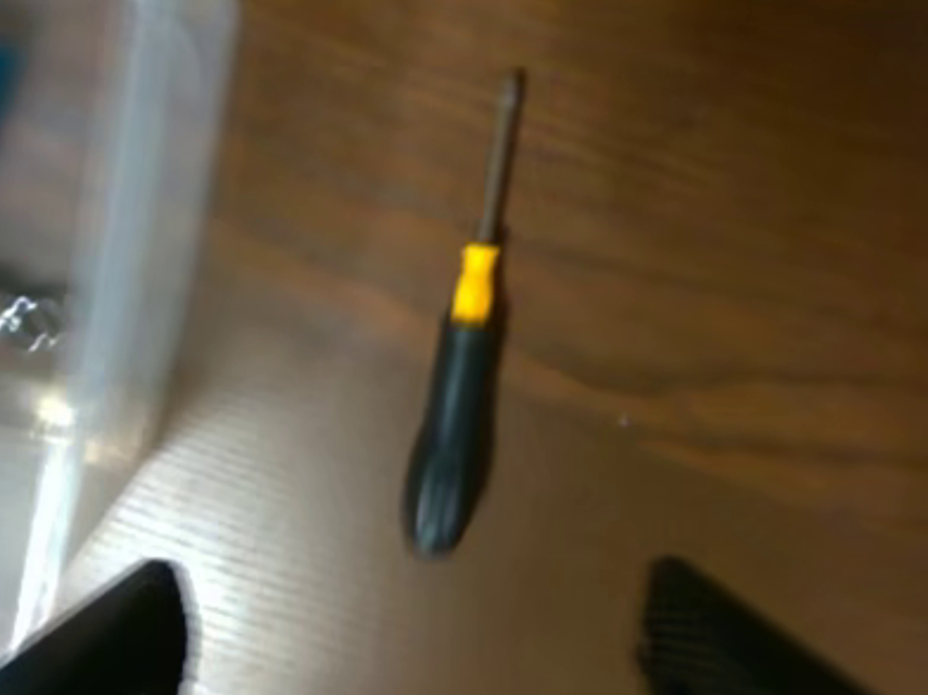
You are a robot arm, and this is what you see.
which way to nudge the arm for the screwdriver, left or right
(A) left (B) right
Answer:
(B)
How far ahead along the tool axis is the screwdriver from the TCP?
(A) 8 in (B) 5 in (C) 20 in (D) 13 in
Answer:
(B)
